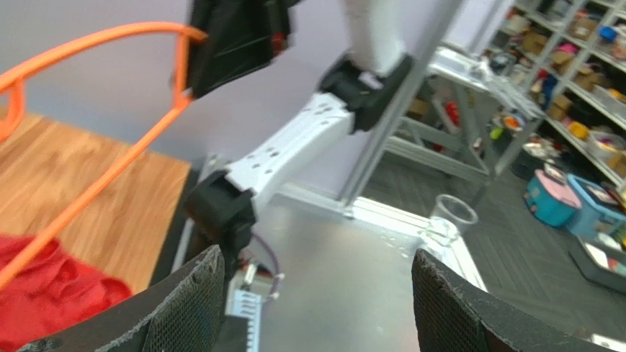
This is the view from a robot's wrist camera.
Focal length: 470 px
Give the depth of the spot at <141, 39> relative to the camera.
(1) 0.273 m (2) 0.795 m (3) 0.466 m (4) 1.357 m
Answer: (2)
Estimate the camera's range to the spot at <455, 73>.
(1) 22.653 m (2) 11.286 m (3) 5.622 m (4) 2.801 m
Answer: (4)
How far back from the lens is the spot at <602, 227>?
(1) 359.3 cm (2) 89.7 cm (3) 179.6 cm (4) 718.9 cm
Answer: (1)
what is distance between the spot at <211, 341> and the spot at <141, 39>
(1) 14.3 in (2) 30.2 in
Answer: (2)
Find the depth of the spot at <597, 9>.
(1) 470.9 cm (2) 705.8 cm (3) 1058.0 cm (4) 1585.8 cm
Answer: (1)
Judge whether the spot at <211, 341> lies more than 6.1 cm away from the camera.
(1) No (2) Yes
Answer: (2)
